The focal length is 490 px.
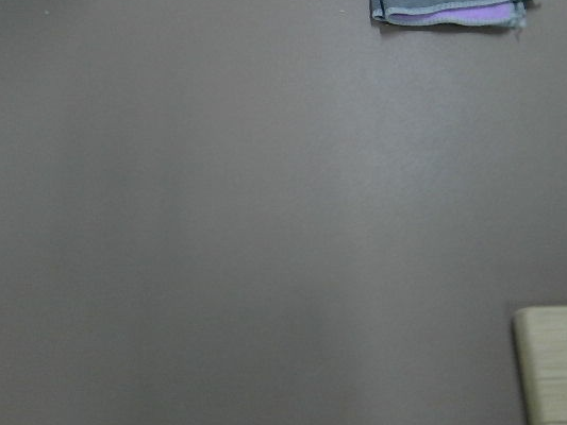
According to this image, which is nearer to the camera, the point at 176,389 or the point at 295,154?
the point at 176,389

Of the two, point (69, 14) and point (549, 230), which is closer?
point (549, 230)

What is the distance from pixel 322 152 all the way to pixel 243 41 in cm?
12.0

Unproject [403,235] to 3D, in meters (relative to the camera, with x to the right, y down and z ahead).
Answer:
(0.082, 0.015, 0.334)

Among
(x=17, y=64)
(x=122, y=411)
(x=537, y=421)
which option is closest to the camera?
(x=537, y=421)

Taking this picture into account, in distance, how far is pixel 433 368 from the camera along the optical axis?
0.304 meters

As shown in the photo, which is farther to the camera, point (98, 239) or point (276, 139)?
point (276, 139)

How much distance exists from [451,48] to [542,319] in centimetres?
21.7

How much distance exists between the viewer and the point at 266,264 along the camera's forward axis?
1.085 feet

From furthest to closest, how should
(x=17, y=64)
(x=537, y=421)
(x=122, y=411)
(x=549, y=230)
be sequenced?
1. (x=17, y=64)
2. (x=549, y=230)
3. (x=122, y=411)
4. (x=537, y=421)

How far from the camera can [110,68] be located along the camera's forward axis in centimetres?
39.1

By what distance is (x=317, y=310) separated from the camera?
31.9 cm

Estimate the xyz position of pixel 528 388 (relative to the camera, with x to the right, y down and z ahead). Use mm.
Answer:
(143, 103, 289)

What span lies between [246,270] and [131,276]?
0.077m

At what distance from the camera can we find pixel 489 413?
293mm

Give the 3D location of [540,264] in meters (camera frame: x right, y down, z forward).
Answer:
(0.170, 0.034, 0.323)

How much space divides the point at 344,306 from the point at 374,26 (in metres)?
0.230

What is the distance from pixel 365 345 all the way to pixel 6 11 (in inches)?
15.76

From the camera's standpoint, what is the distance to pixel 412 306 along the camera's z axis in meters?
0.317

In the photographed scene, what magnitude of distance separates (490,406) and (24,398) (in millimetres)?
282

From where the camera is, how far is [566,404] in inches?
10.89

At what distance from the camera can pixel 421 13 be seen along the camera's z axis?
0.387 meters

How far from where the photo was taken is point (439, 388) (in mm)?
299
